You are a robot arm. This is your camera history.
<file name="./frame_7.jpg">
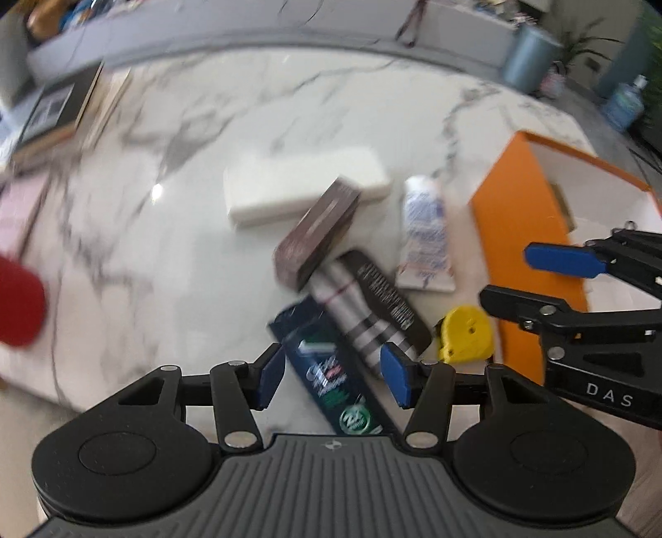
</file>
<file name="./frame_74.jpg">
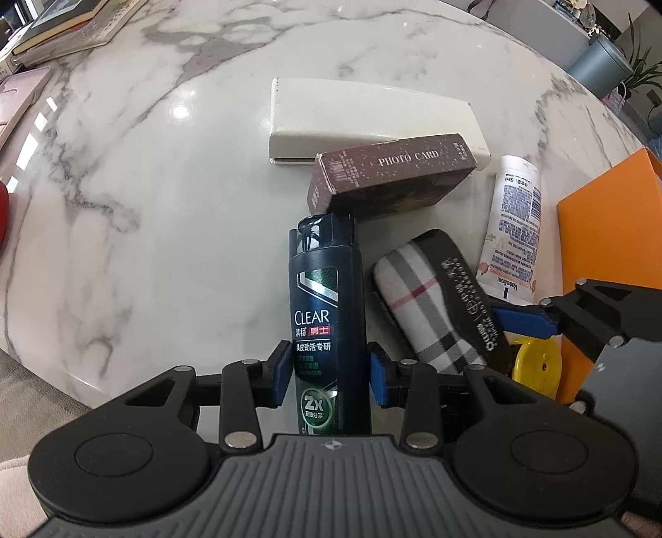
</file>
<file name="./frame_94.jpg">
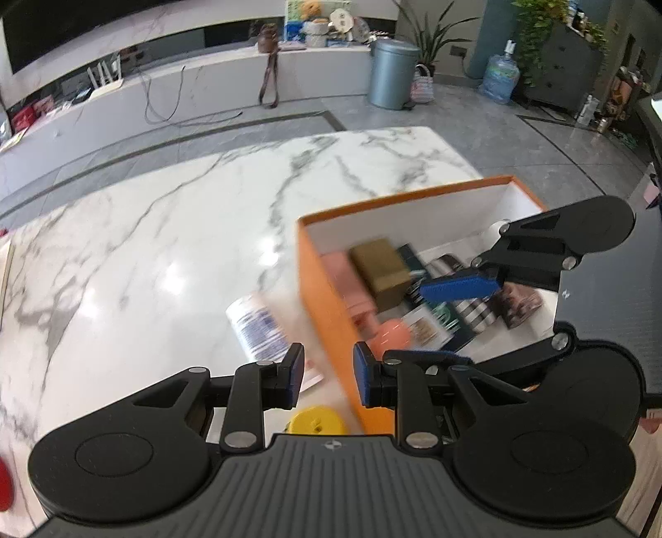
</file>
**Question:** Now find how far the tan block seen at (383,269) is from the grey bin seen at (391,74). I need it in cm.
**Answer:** 158.6

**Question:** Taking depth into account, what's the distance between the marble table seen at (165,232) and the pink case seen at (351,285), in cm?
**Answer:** 28.9

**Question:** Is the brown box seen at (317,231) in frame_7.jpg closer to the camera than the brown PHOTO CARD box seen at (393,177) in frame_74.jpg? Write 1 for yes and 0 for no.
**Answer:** 0

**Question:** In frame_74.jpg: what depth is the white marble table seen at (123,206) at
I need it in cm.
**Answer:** 17.3

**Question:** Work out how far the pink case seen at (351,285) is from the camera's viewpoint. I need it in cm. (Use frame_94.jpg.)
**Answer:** 30.4

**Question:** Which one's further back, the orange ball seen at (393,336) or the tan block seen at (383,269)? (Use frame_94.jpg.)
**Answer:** tan block

